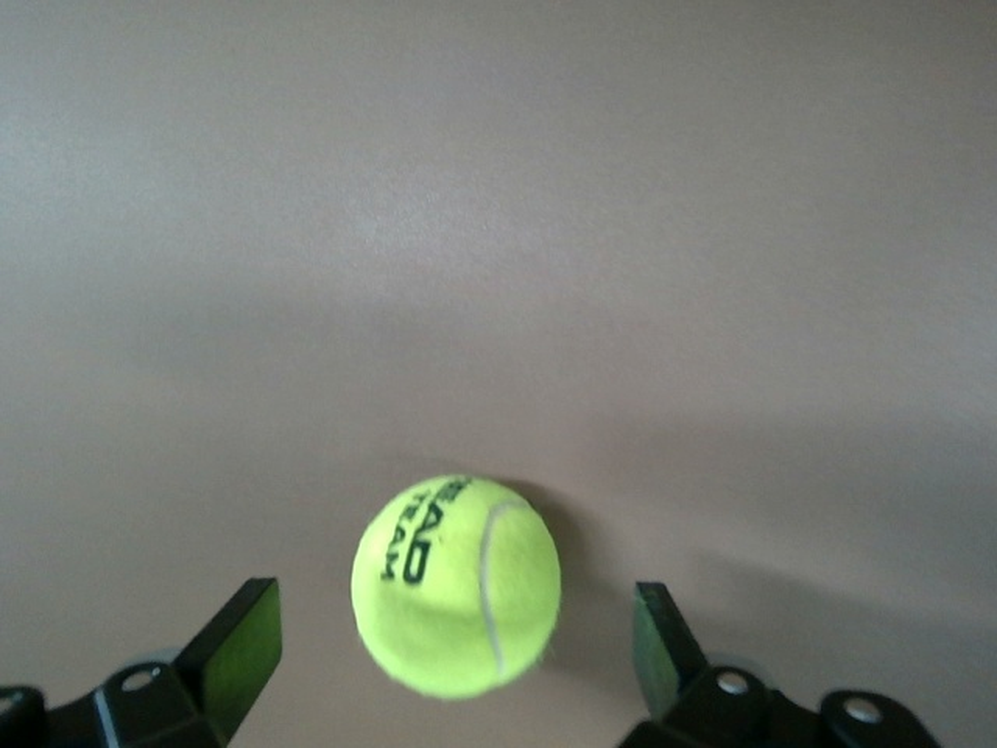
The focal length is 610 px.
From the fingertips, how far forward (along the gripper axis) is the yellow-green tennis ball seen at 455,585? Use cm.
0.9cm
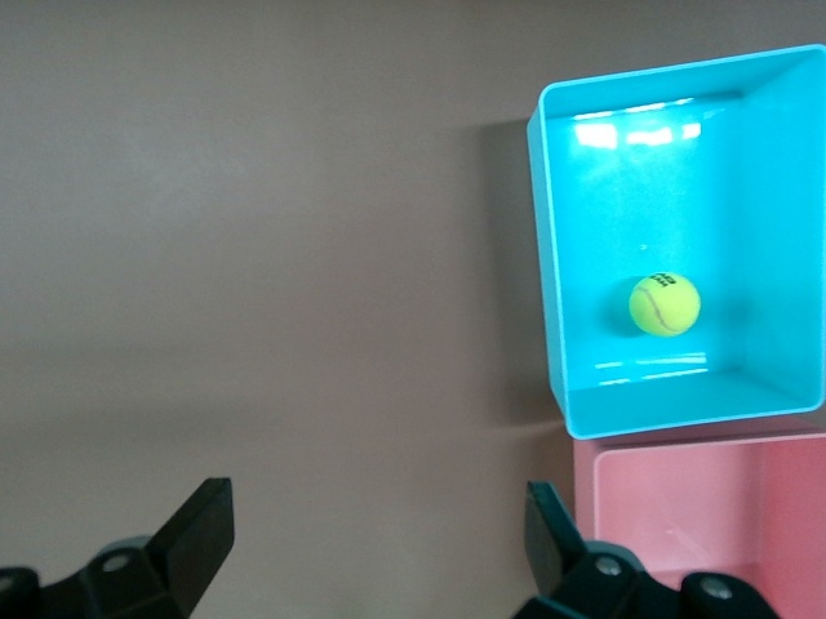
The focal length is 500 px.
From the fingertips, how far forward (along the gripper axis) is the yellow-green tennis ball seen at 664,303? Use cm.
32.4cm
